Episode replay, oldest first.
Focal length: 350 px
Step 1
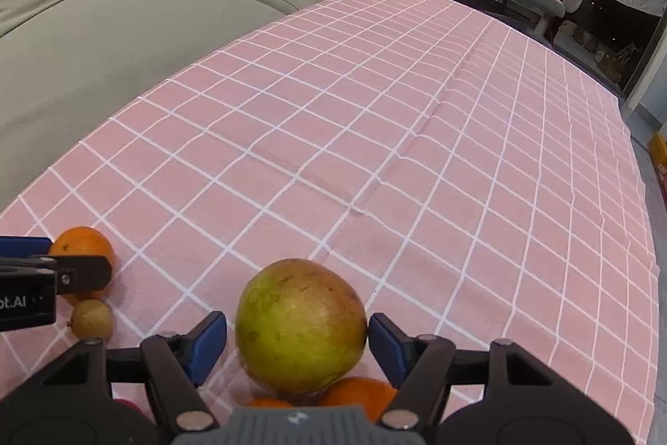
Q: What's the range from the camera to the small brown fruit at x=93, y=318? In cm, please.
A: roughly 16.7 cm
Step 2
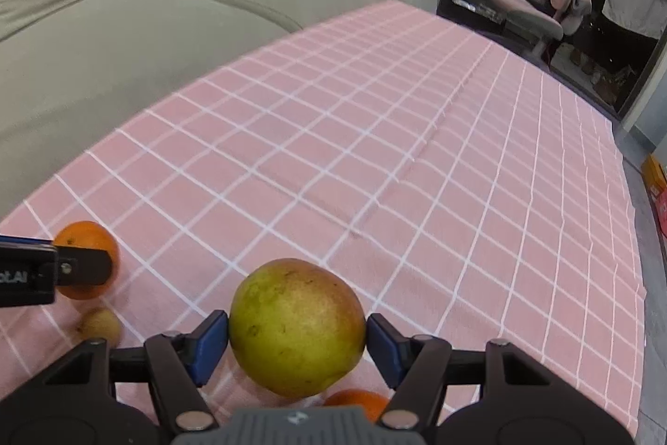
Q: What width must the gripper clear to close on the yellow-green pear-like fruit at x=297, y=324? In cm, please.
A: roughly 5.2 cm
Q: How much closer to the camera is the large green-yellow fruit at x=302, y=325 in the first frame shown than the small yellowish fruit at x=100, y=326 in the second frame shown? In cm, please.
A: 5.1 cm
